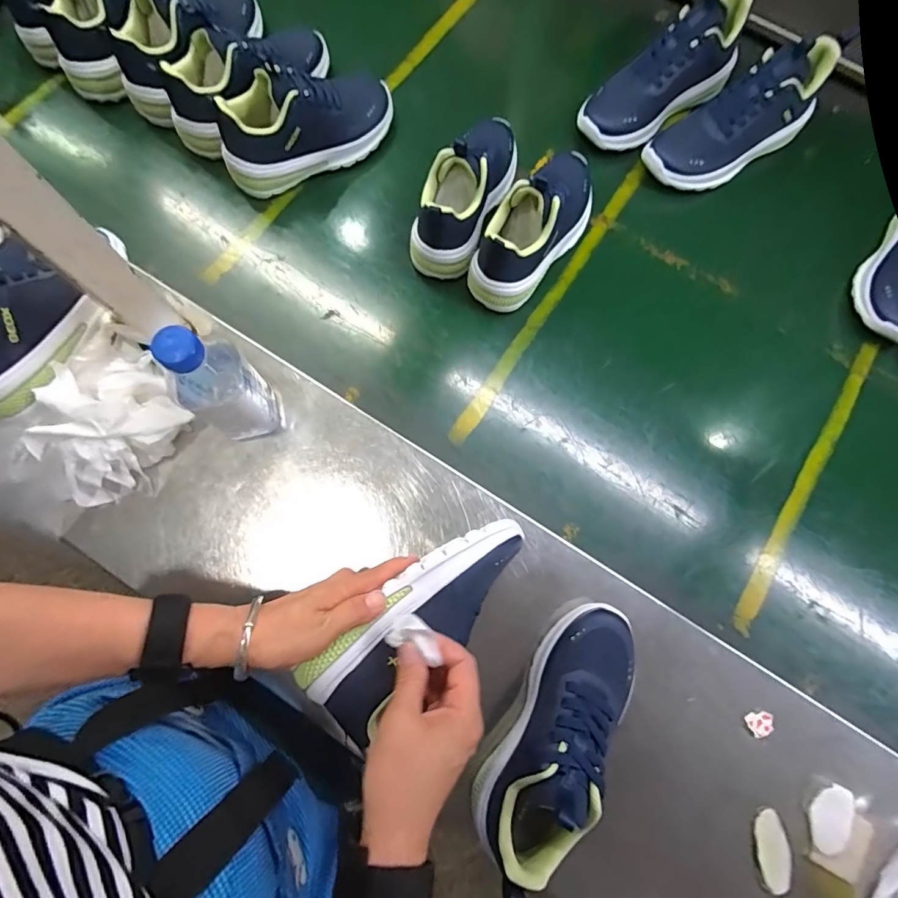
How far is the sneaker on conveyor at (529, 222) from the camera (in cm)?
54.0
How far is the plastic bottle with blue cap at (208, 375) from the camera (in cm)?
42.8
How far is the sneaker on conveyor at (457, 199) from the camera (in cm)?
55.8
